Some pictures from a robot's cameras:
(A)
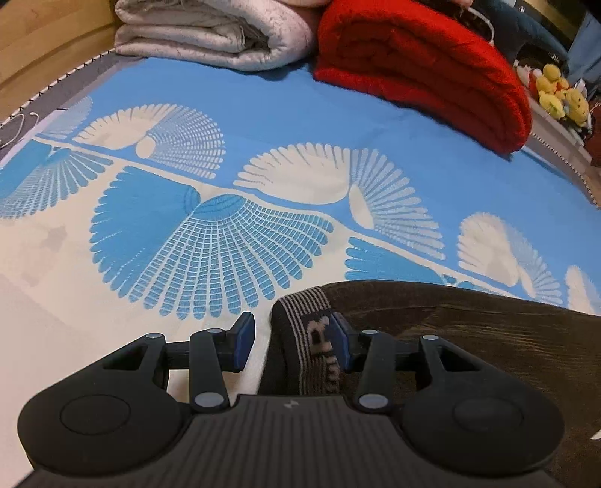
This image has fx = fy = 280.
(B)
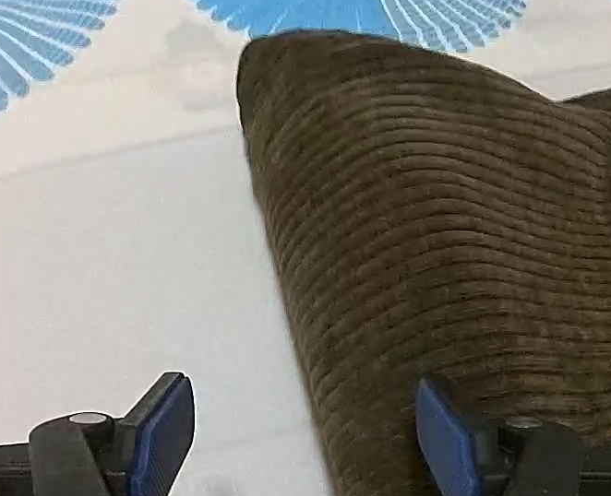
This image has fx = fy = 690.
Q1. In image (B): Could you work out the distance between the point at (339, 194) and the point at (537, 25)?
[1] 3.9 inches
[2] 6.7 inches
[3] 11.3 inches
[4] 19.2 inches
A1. [3] 11.3 inches

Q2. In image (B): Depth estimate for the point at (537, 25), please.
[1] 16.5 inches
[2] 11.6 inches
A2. [1] 16.5 inches

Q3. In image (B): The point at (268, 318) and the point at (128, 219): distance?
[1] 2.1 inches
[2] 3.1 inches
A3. [2] 3.1 inches

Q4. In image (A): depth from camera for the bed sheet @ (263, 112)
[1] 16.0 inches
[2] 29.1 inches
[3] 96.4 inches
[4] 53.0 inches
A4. [1] 16.0 inches

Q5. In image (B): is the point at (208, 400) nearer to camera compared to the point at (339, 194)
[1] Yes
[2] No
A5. [2] No

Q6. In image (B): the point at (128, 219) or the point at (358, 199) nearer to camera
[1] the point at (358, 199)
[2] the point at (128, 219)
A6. [1] the point at (358, 199)

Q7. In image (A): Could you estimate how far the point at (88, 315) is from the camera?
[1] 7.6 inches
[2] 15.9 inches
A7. [1] 7.6 inches

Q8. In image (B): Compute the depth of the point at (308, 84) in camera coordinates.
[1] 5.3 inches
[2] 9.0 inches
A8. [2] 9.0 inches

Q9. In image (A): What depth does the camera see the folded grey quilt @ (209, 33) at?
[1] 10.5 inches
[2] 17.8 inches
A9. [2] 17.8 inches

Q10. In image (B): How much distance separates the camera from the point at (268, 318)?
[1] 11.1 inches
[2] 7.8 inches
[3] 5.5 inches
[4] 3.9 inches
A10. [1] 11.1 inches

